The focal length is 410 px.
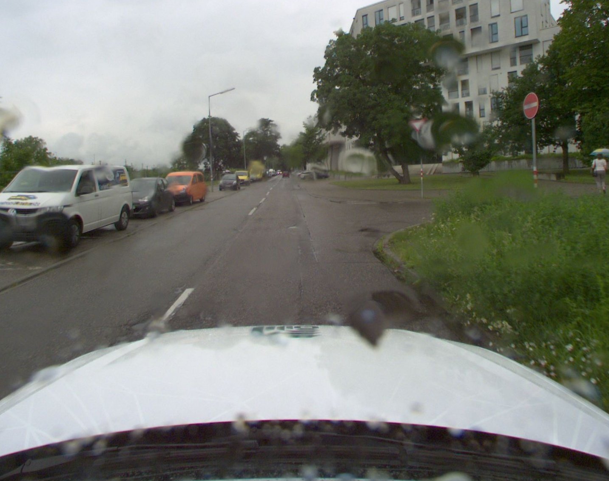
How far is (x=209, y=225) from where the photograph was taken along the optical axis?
12.5m

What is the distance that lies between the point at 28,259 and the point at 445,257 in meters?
8.10

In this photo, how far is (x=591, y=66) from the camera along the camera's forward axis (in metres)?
28.1

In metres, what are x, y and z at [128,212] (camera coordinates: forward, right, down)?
(12.64, -5.56, -0.87)

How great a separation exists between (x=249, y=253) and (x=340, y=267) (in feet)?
6.70

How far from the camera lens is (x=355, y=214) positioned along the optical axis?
14238mm

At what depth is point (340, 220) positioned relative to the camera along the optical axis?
12.8m

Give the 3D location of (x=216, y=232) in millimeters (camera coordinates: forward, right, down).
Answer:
(10761, -2318, -219)

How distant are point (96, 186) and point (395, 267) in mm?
8068

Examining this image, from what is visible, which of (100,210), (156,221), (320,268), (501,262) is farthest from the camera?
(156,221)

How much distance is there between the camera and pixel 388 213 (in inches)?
551

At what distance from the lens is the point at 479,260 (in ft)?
12.0

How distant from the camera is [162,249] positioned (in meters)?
8.82

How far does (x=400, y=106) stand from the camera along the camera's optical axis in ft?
89.7

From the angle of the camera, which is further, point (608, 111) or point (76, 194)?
point (608, 111)

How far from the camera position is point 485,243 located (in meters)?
4.16

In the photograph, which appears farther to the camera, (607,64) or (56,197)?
(607,64)

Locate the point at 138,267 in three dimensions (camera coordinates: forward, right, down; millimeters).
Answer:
(7197, -2907, 448)

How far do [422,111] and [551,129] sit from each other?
12.6 m

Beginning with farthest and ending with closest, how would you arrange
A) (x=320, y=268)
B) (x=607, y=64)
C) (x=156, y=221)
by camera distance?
(x=607, y=64) → (x=156, y=221) → (x=320, y=268)

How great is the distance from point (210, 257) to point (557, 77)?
118 feet

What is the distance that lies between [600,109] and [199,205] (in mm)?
28759

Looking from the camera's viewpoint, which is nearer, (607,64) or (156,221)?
(156,221)
